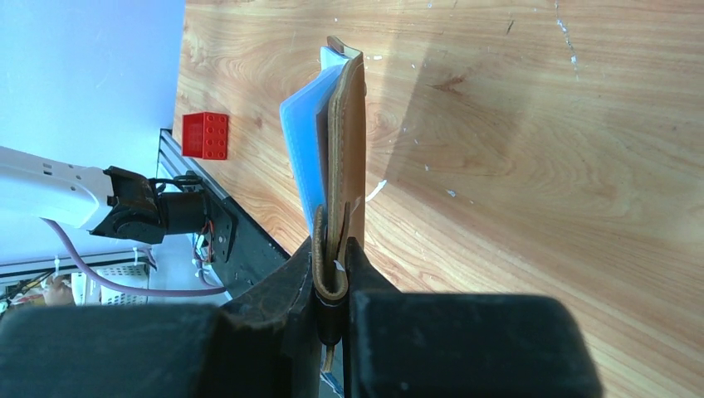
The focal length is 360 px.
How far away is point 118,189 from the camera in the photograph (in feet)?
1.446

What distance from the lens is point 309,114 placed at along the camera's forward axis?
3.89 inches

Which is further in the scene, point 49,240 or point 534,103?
point 49,240

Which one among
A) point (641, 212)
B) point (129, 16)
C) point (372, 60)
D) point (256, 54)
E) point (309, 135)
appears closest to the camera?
point (309, 135)

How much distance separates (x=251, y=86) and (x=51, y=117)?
1.469ft

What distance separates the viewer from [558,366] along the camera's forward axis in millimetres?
30

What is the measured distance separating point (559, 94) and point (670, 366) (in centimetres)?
13.5

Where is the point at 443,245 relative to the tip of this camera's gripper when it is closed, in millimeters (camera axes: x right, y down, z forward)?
(70, 14, 89)

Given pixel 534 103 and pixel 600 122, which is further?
pixel 534 103

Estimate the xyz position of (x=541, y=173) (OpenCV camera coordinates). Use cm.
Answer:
(10.5, -1.3, 19.2)

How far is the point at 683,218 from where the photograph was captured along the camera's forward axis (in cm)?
15.0

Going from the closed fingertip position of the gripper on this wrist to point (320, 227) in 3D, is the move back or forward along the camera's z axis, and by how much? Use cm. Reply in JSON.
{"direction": "back", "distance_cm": 4.2}

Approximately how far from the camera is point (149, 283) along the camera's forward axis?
832 mm

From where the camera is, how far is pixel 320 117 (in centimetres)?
9.9

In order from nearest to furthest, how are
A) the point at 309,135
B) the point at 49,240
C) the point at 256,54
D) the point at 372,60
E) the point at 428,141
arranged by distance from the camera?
the point at 309,135
the point at 428,141
the point at 372,60
the point at 256,54
the point at 49,240

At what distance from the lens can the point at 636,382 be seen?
0.533ft

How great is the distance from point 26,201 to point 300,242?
0.288m

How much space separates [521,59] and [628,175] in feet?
0.271

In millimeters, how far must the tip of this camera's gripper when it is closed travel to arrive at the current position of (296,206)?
226

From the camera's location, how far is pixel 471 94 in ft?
0.726

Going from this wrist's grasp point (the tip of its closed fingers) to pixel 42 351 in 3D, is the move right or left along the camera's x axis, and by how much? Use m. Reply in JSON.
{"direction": "left", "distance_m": 0.021}

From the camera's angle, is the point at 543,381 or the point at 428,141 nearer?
the point at 543,381

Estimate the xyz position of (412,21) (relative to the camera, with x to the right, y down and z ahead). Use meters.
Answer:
(0.046, -0.126, 0.254)

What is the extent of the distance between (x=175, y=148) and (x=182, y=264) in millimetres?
221

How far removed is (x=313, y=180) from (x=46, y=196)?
16.14 inches

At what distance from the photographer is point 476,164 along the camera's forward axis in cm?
22.0

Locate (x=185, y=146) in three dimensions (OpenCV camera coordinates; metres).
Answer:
(-0.247, -0.077, 0.539)
